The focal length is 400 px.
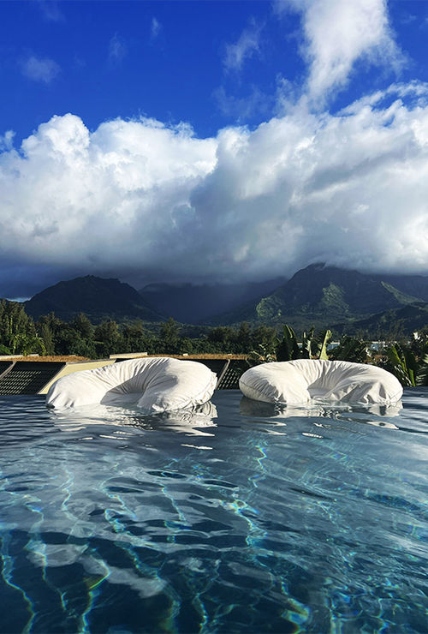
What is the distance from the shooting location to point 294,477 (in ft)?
8.99

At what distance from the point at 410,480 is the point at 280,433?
58.3 inches

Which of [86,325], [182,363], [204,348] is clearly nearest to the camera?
[182,363]

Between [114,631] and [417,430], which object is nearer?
[114,631]

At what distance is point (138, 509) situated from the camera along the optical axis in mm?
2221

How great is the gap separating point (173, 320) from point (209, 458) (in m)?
38.0

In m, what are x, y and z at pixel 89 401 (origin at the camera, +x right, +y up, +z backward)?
(-1.67, -1.13, -5.43)

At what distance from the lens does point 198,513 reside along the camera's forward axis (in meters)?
2.16

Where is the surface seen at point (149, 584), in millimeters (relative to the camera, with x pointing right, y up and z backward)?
(-245, -1015, -1535)

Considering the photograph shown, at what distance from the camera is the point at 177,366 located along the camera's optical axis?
5629 mm

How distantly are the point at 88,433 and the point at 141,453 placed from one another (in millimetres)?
926

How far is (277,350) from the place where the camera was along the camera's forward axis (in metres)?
9.90

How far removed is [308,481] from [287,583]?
119 cm

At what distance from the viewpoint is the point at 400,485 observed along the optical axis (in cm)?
260

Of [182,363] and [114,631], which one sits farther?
[182,363]

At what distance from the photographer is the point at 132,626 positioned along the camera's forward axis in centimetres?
131

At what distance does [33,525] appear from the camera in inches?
80.0

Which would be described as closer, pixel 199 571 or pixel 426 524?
pixel 199 571

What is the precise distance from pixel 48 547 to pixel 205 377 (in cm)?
382

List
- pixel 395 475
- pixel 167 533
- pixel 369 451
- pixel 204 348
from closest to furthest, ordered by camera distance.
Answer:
pixel 167 533, pixel 395 475, pixel 369 451, pixel 204 348

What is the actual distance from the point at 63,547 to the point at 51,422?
2.96 metres

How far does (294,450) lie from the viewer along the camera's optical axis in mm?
3430

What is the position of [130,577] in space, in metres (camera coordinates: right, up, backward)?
(-0.33, -1.02, -1.58)
